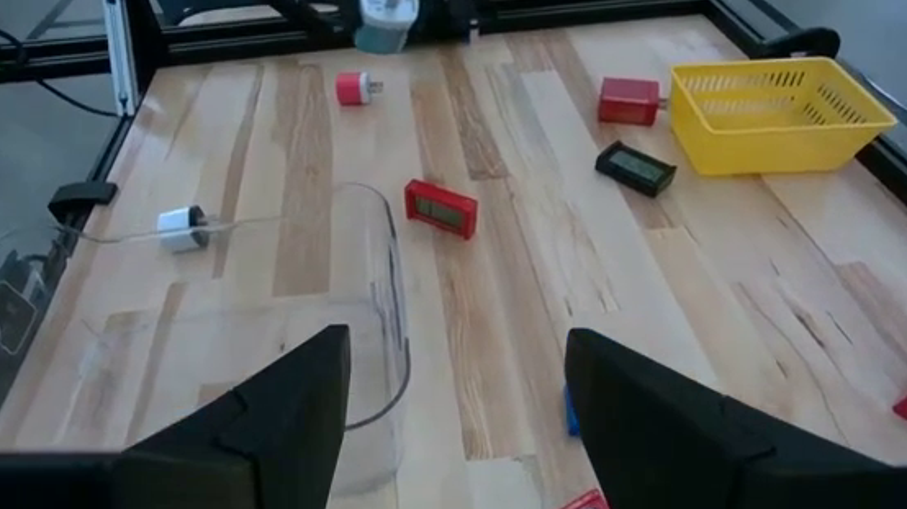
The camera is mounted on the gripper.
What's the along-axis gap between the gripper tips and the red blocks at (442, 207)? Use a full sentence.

Ignoring sideways offset, the red blocks at (442, 207) is ahead of the fingertips along the gripper's pointing direction by 33.7 cm.

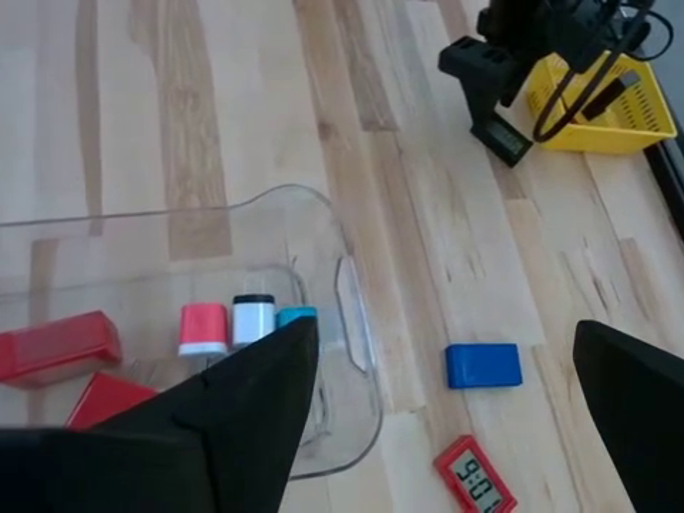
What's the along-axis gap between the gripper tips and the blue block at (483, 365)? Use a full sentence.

Ignoring sideways offset, the blue block at (483, 365) is ahead of the fingertips along the gripper's pointing direction by 23.3 cm.

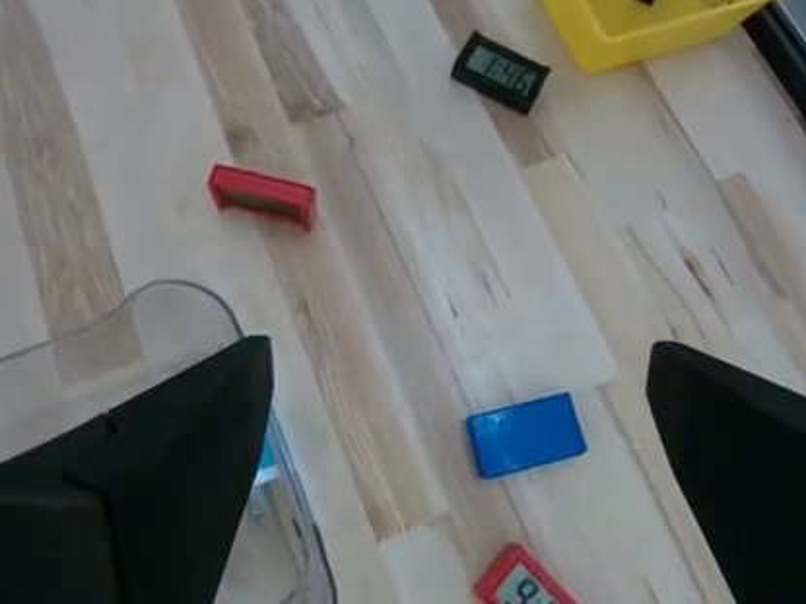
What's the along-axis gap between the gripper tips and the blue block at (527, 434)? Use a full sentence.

Ignoring sideways offset, the blue block at (527, 434) is ahead of the fingertips along the gripper's pointing direction by 20.4 cm.

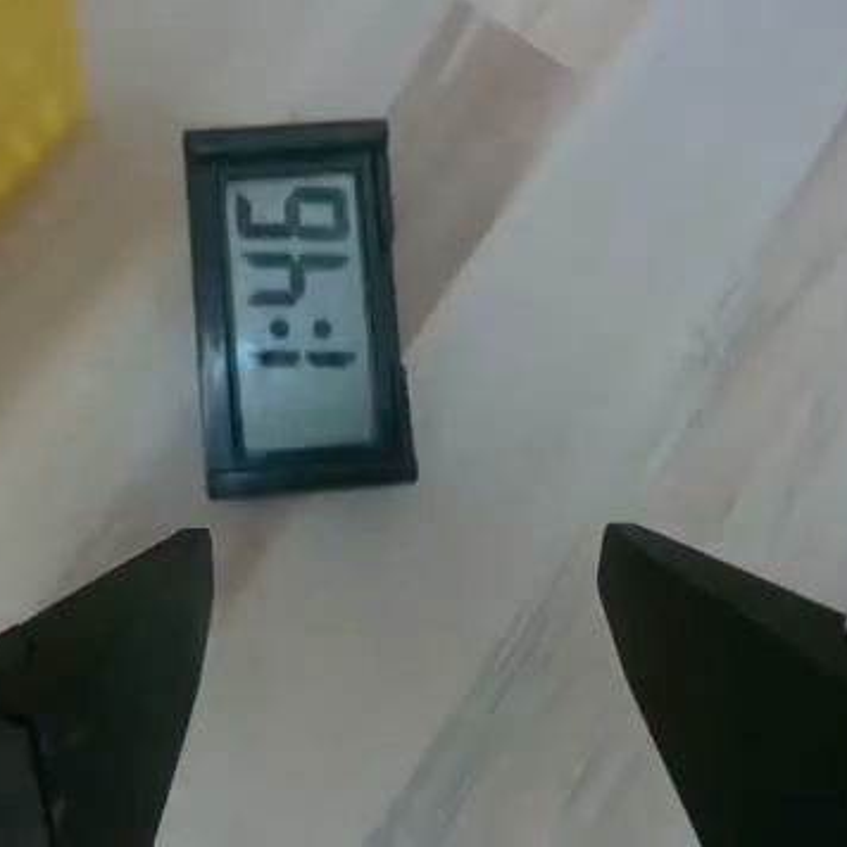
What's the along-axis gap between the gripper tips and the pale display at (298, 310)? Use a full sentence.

Ignoring sideways offset, the pale display at (298, 310) is ahead of the fingertips along the gripper's pointing direction by 3.3 cm.

